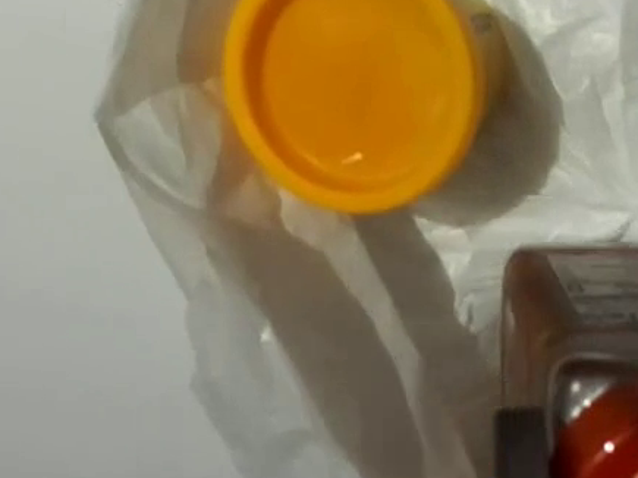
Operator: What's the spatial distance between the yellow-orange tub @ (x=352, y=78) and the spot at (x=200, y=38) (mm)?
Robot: 30 millimetres
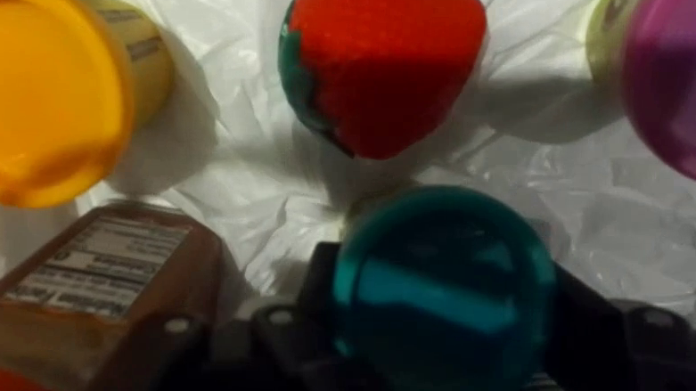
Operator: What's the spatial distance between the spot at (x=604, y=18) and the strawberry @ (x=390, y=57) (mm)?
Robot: 58 millimetres
